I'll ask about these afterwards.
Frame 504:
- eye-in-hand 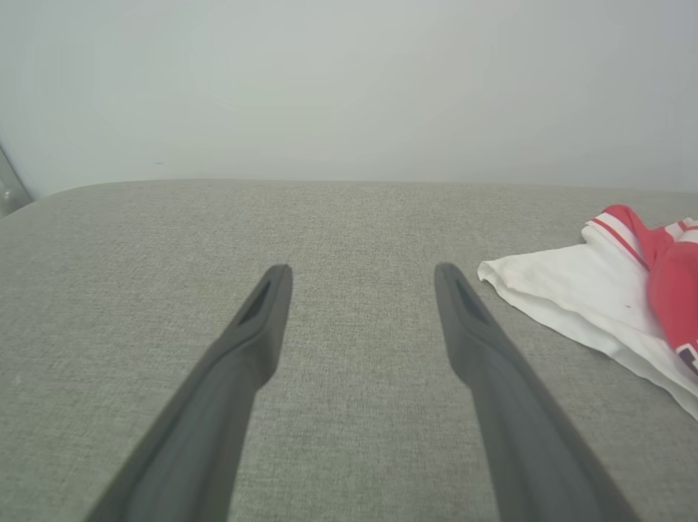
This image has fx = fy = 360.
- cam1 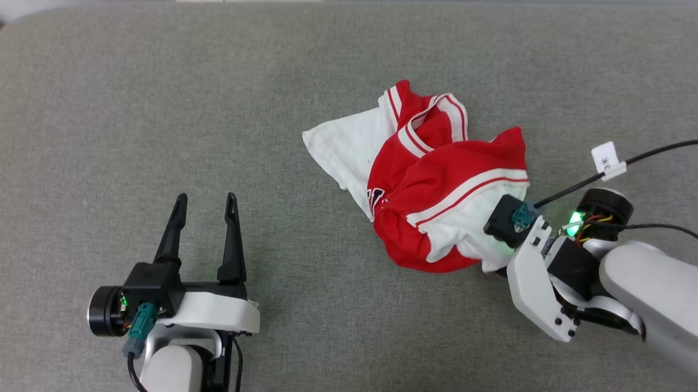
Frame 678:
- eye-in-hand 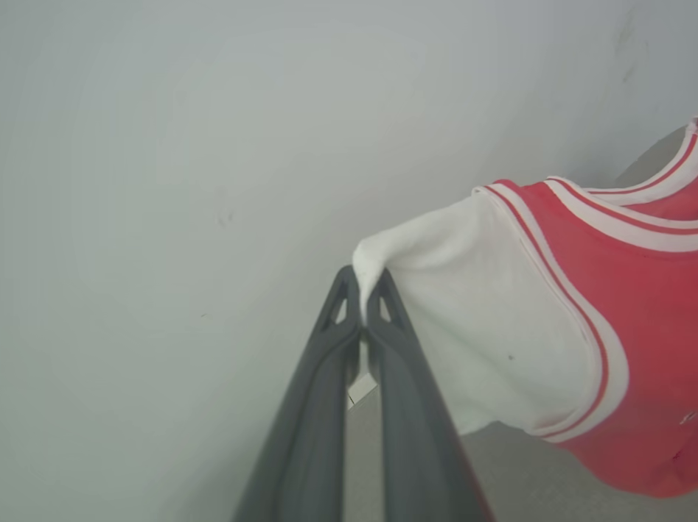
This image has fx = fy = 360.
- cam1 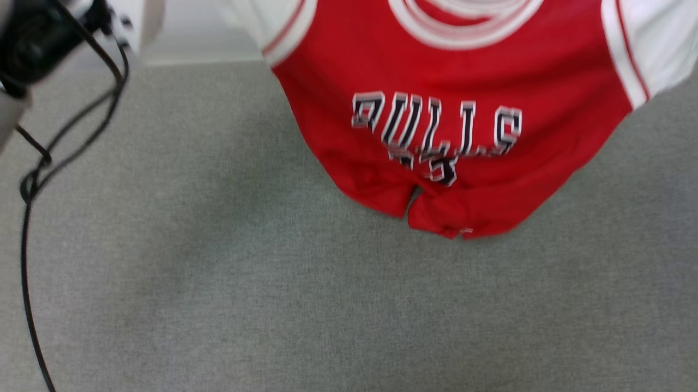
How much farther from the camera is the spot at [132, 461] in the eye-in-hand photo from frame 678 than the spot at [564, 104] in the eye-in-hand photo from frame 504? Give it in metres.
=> 0.085 m
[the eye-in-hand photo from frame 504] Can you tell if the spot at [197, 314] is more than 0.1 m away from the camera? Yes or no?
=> yes
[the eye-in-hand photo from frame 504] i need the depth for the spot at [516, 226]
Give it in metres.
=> roughly 0.284 m
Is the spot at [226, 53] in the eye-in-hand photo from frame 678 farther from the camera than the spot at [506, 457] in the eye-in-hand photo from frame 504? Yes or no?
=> yes
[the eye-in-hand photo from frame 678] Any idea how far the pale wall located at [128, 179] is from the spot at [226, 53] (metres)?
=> roughly 0.159 m
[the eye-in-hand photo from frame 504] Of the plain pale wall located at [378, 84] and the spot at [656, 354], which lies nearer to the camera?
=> the spot at [656, 354]
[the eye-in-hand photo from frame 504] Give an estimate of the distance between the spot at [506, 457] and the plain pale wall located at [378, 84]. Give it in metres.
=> roughly 0.513 m
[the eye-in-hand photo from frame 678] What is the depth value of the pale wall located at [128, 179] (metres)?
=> roughly 0.373 m
